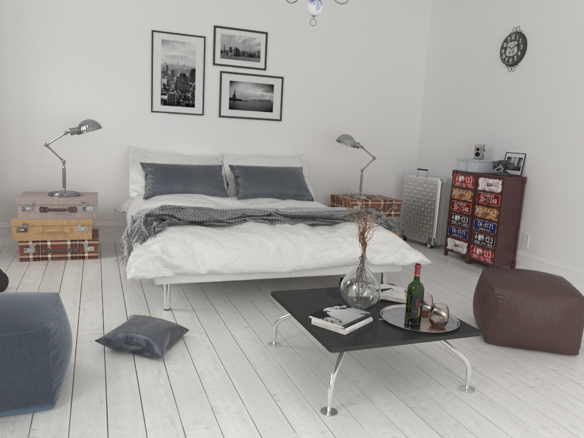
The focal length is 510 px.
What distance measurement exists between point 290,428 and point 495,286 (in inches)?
64.7

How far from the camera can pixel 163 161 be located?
5054 millimetres

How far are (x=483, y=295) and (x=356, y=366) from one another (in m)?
1.02

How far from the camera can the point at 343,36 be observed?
5842 millimetres

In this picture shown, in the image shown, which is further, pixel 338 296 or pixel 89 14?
pixel 89 14

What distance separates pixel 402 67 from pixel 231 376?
481cm

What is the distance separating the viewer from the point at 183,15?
17.0 ft

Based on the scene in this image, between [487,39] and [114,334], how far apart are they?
4.69 metres

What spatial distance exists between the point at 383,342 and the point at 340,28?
14.7 feet

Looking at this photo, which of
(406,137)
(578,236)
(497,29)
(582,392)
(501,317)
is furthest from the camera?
(406,137)

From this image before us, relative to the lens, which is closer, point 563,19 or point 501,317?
point 501,317

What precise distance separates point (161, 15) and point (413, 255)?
348 centimetres

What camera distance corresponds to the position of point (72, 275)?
4.08 m

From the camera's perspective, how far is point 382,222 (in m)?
4.16

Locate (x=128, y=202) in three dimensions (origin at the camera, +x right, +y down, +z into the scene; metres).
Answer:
(-1.63, -0.17, 5.03)

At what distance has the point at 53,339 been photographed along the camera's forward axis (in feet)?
6.95

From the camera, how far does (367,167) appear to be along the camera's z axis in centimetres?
625

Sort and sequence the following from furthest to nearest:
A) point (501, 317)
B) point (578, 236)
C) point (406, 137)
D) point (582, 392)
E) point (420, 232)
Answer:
point (406, 137)
point (420, 232)
point (578, 236)
point (501, 317)
point (582, 392)

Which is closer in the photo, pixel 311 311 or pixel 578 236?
pixel 311 311

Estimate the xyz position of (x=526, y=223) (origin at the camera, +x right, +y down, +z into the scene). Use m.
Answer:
(2.25, 0.05, 4.84)

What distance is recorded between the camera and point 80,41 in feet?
16.0

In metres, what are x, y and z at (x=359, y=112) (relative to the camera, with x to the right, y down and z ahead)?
(0.81, -1.28, 6.08)

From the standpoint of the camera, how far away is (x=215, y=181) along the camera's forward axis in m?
4.96
